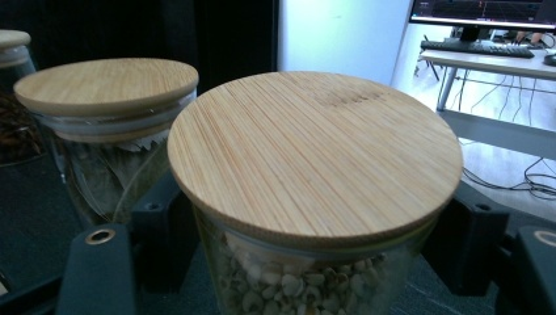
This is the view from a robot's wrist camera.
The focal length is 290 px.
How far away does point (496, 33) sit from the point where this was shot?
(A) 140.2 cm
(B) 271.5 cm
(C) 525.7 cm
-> (A) 140.2 cm
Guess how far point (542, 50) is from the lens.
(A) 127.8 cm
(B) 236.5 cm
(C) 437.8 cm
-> (A) 127.8 cm
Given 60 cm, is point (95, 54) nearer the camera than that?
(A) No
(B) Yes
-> (A) No
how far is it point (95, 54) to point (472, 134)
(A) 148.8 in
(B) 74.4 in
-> (B) 74.4 in
